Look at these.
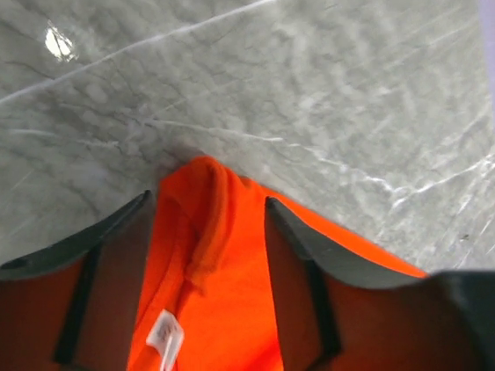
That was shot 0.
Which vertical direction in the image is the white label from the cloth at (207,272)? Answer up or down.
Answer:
down
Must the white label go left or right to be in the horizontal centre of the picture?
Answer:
right
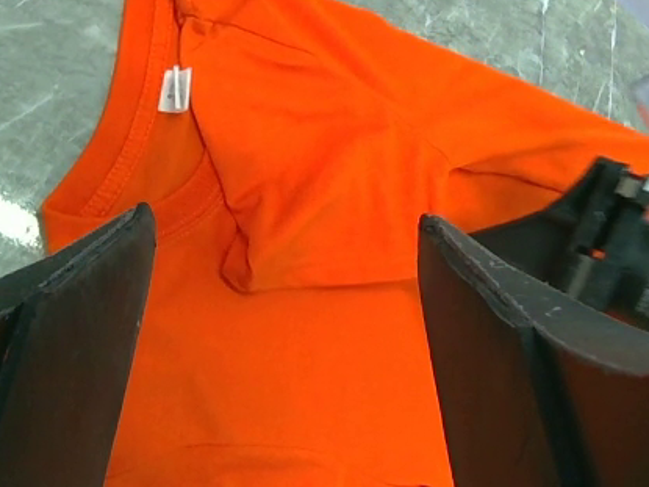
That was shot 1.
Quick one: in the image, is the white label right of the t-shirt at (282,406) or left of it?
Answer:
left
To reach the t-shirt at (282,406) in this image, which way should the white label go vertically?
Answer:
down
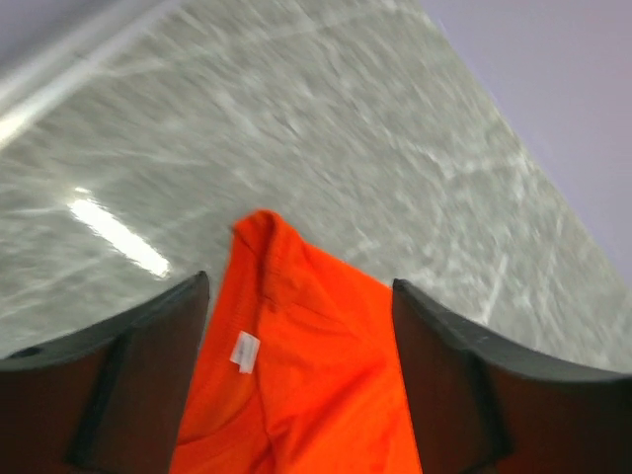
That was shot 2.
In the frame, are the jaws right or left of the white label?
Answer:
right
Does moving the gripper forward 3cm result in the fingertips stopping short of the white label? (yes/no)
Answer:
Yes
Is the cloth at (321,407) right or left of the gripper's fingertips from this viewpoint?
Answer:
right
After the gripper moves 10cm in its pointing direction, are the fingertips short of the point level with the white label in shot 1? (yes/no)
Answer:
Yes
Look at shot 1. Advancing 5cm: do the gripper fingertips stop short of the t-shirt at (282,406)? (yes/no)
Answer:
No
